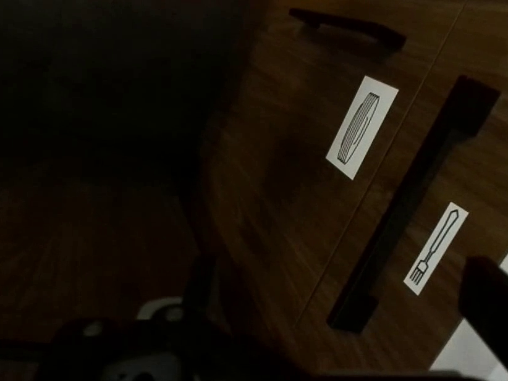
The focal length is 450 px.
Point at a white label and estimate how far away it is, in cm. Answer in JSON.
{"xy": [455, 214], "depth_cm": 33.2}
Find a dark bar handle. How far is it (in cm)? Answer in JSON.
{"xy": [465, 109], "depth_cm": 32.2}
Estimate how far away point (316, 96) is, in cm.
55.2
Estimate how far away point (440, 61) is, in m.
0.379
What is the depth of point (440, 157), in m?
0.342
